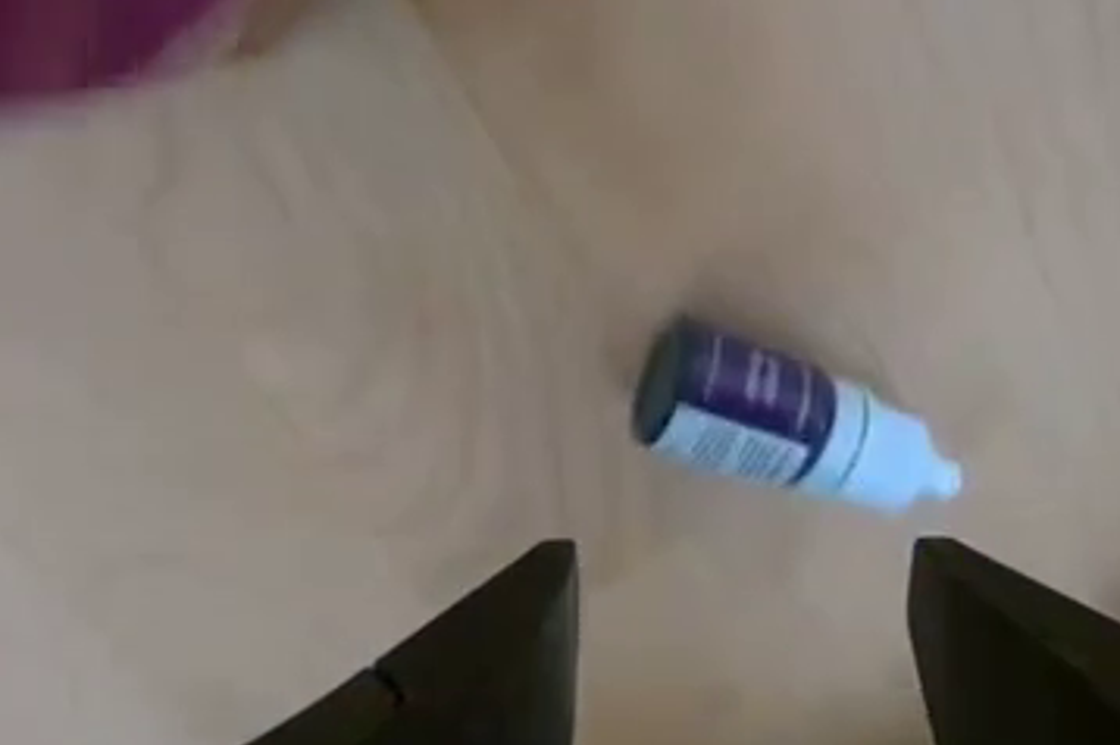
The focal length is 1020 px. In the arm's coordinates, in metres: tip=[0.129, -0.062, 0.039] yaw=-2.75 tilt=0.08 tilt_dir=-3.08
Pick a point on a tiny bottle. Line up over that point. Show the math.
Tiny bottle: pixel (746, 414)
Going straight down, the gripper lands at: (697, 442)
Gap right in the image: about 0.007 m
Gap up in the image: about 0.004 m
Image right, in the arm's axes = (cos(yaw), sin(yaw)) = (cos(-2.75), sin(-2.75)) = (-0.924, -0.382)
Image up, in the arm's axes = (-sin(yaw), cos(yaw)) = (0.382, -0.924)
Move = gap right * image right + gap up * image up = 0.007 * (-0.924, -0.382) + 0.004 * (0.382, -0.924) = (-0.005, -0.006) m
New position = tip + move = (0.129, -0.062) + (-0.005, -0.006) = (0.124, -0.068) m
Length of the move = sqrt((-0.005)^2 + (-0.006)^2) = 0.008 m
Lined up before the move (within 0.02 m)? 0.008 < 0.02, so yes
